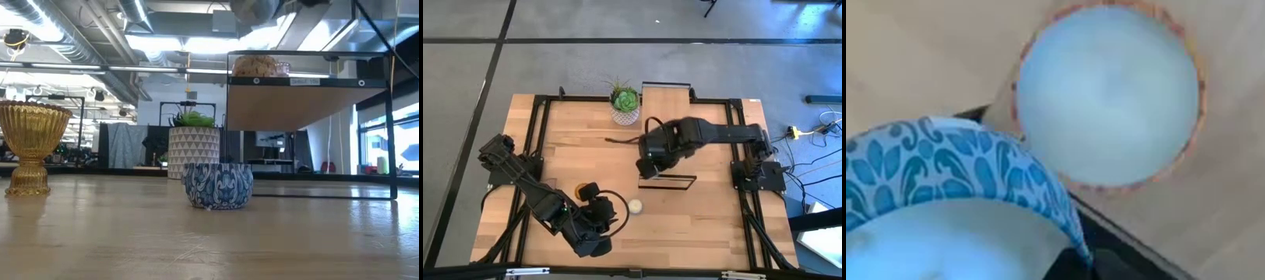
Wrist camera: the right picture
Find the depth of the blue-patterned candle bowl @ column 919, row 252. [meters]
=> 0.105 m.
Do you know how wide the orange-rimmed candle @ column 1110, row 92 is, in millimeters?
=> 57 mm.
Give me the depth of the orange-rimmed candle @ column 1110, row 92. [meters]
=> 0.161 m.
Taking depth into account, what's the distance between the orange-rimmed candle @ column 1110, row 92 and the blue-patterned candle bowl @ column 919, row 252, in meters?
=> 0.084 m.
